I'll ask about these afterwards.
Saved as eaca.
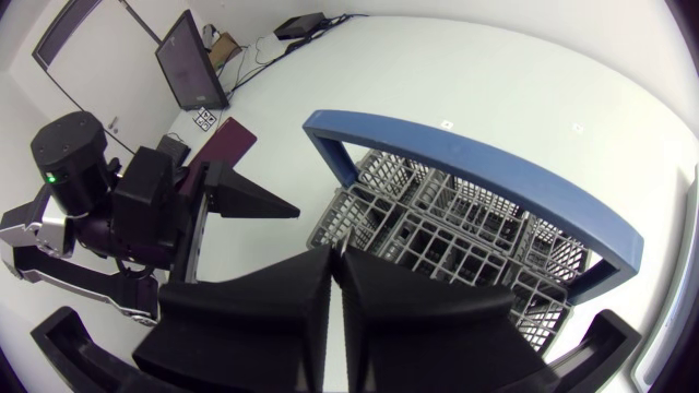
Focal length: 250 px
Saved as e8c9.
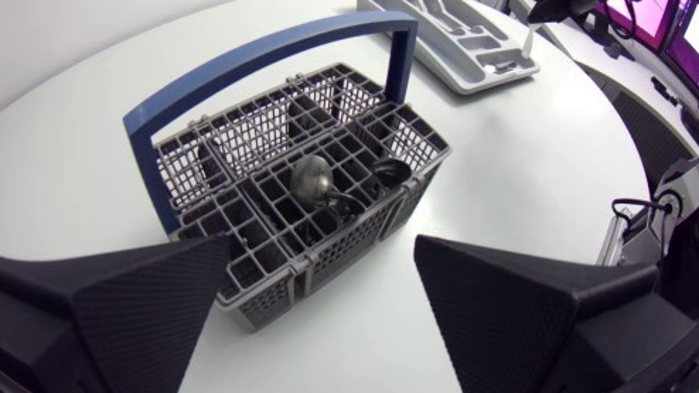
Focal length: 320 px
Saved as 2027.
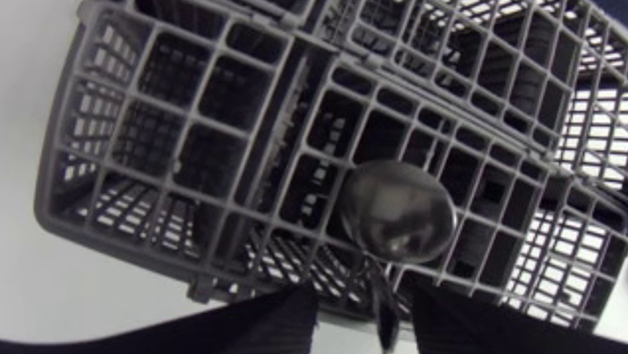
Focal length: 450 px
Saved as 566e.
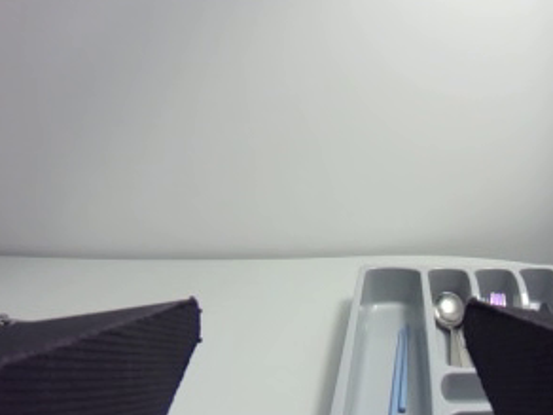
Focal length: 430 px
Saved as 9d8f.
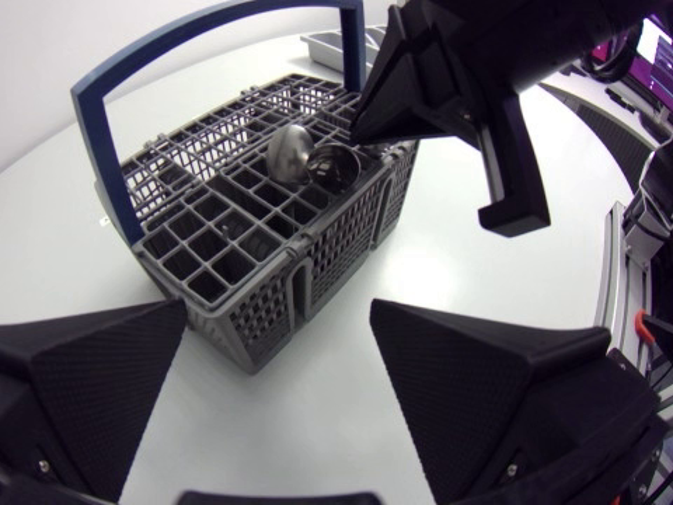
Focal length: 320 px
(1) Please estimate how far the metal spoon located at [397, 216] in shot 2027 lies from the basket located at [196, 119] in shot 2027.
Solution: 0.057 m
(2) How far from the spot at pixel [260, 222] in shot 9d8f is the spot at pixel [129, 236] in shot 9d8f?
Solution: 0.069 m
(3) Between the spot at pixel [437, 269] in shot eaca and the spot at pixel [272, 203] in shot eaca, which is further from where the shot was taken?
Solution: The spot at pixel [272, 203] in shot eaca
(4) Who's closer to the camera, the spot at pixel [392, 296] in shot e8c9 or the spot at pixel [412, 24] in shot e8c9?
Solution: The spot at pixel [412, 24] in shot e8c9
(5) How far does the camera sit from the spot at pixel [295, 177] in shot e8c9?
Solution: 0.216 m
